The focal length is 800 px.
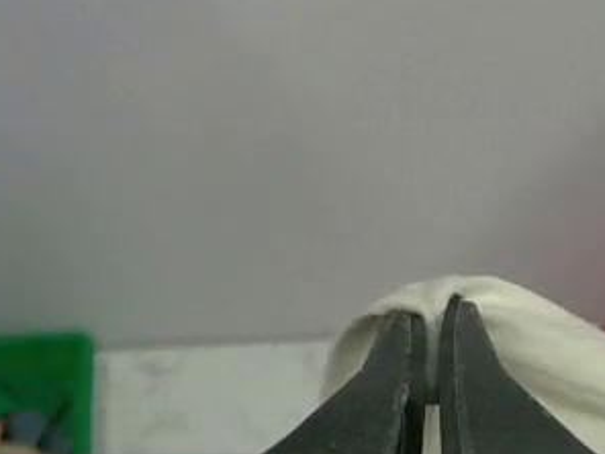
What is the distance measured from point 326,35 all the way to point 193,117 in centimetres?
13.5

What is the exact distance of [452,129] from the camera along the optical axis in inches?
29.90

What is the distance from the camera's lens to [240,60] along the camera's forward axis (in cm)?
68.4

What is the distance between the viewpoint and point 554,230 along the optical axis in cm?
86.8

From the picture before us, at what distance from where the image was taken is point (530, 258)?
0.890 m

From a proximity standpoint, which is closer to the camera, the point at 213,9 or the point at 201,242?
the point at 213,9

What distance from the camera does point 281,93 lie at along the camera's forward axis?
70.9 centimetres

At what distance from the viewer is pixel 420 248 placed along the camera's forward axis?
0.854 m

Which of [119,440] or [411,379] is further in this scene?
[119,440]

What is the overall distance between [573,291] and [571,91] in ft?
0.962

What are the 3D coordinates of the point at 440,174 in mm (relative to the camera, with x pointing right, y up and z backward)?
(138, 52, -794)

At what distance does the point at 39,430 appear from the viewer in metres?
0.717

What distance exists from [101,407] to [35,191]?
0.221 m

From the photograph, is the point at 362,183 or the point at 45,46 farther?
the point at 362,183

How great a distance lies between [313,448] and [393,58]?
64.6 cm

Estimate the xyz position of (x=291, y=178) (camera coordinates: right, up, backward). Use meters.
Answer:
(-0.008, 0.045, -0.770)

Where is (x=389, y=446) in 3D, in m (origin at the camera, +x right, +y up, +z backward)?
(0.009, -0.023, -0.082)

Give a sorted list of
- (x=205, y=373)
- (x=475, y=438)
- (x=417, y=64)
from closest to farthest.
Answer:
1. (x=475, y=438)
2. (x=417, y=64)
3. (x=205, y=373)

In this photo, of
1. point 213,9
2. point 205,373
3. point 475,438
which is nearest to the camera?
point 475,438

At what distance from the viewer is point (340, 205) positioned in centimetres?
79.9

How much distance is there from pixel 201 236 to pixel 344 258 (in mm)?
149

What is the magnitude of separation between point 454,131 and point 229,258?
0.256 meters

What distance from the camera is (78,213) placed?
0.763 metres
